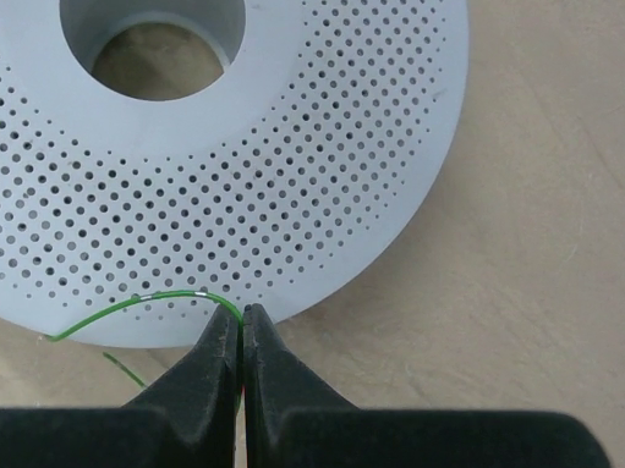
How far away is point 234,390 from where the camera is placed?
0.084 m

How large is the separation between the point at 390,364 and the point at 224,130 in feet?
0.423

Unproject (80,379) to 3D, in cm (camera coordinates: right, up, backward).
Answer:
(-9.2, -5.8, -19.8)

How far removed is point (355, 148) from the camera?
166 millimetres

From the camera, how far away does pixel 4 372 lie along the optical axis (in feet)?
0.626

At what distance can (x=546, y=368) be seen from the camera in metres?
0.249

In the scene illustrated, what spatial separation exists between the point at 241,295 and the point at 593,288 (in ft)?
0.601

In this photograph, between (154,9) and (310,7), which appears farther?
(154,9)

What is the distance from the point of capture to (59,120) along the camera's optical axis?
143 millimetres

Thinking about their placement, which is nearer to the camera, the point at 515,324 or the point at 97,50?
the point at 97,50

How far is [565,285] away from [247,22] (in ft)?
0.610

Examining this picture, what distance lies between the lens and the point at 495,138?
255 mm

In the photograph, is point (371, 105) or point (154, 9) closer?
point (371, 105)

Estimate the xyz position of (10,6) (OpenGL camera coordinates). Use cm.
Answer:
(-8.5, 6.5, -14.3)

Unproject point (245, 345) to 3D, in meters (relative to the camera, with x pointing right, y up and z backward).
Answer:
(-0.014, -0.024, -0.110)

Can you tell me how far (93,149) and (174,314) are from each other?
0.171 ft

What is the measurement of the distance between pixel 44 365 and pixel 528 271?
0.697 feet

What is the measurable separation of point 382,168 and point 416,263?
82 mm

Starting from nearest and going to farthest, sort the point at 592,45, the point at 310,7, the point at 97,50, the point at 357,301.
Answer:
the point at 310,7
the point at 97,50
the point at 357,301
the point at 592,45

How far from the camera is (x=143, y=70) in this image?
0.716ft

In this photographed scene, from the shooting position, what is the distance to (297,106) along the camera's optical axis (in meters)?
0.162

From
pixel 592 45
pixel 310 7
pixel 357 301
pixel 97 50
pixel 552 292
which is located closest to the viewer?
pixel 310 7

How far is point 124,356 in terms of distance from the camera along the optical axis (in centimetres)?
20.2
